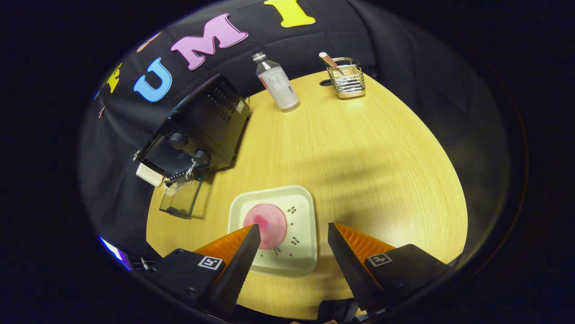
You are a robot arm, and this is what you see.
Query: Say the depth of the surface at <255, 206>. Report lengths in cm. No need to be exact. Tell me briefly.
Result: Depth: 25 centimeters.
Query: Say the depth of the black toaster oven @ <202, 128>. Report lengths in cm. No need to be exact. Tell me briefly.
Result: Depth: 25 centimeters.
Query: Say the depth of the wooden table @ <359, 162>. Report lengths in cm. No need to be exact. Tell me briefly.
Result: Depth: 21 centimeters.
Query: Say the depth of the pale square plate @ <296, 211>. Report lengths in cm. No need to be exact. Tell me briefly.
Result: Depth: 21 centimeters.
